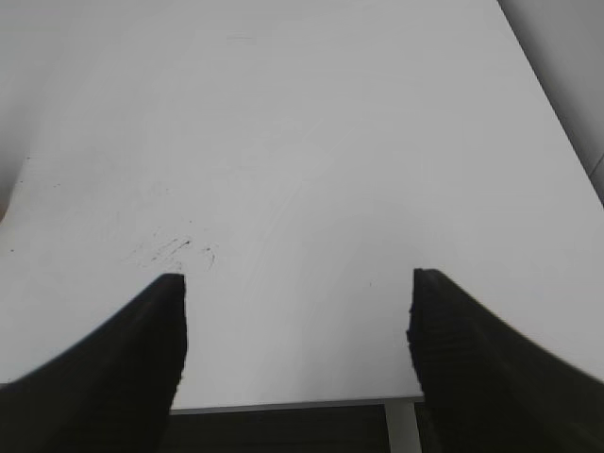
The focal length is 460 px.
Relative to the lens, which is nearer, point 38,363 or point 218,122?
point 38,363

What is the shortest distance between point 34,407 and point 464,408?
0.237 feet

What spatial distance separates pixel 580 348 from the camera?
12.99 inches

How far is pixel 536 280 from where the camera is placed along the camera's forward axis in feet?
1.186

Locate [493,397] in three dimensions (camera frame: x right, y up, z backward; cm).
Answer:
(3.0, -3.0, -7.5)

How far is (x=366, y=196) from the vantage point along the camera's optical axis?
0.420 metres

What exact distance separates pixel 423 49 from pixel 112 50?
0.377 metres

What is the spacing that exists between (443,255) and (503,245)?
0.163 feet

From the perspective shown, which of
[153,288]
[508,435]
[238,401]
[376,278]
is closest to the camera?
[508,435]

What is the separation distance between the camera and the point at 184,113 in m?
0.503

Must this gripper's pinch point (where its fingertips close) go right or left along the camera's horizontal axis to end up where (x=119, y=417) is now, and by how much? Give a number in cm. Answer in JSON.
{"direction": "left", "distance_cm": 3.1}

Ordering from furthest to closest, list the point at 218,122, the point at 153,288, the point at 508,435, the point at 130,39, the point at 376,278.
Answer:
the point at 130,39 > the point at 218,122 > the point at 376,278 > the point at 153,288 > the point at 508,435

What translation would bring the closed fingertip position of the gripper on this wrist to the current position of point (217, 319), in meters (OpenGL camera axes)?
(-0.067, -0.061, -0.241)

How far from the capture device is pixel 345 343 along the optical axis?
344mm

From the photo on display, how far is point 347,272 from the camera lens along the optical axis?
377 millimetres

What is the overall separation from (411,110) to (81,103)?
1.194 ft

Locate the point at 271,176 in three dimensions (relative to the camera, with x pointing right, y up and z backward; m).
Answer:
(-0.032, 0.031, -0.442)

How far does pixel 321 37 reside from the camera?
1.849 ft

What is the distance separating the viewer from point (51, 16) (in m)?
0.634

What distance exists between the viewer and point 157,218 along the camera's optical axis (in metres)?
0.424

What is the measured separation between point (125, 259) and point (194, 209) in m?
0.072

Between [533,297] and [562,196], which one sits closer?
[533,297]

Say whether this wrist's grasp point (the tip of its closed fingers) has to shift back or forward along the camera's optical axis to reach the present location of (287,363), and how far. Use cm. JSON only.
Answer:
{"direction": "forward", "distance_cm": 21.7}

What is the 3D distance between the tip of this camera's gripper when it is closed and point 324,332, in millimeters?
239

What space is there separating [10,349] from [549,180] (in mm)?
468

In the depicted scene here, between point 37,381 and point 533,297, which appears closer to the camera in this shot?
point 37,381

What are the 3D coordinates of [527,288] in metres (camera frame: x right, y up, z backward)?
(0.171, -0.061, -0.358)
